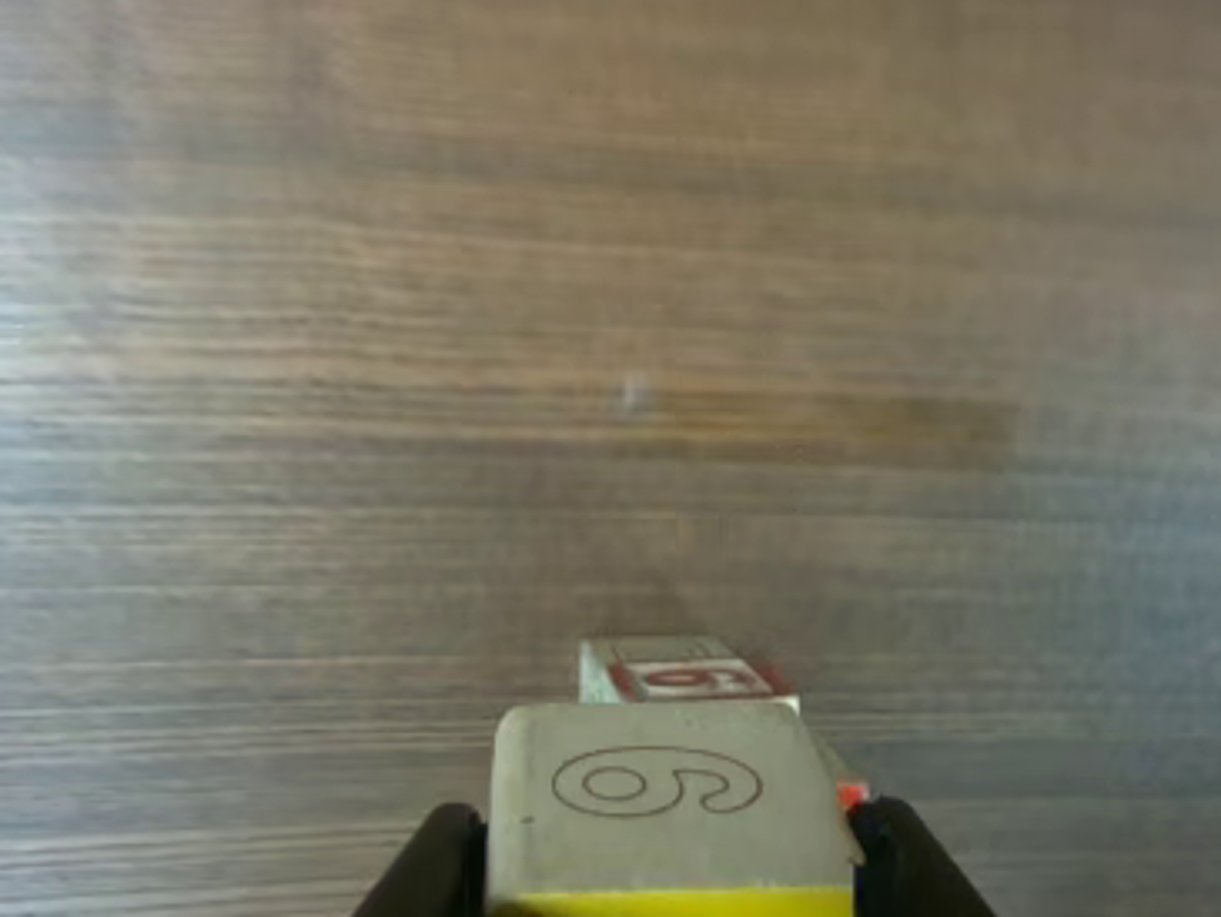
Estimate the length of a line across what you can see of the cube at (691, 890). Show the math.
True size ~ 2.7 cm
Edge pixels: (486, 890), (851, 890)
Apparent size = 851 - 486 = 365 px
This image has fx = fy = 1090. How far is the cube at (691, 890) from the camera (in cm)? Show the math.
Distance from the camera = focal length * true size / apparent size = 1090 * 2.7 / 365 = 8.1 cm
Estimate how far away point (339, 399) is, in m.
0.216
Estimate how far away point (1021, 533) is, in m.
0.245
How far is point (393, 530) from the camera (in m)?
0.220
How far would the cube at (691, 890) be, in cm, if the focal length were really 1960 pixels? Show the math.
Distance from the camera = focal length * true size / apparent size = 1960 * 2.7 / 365 = 14.5 cm
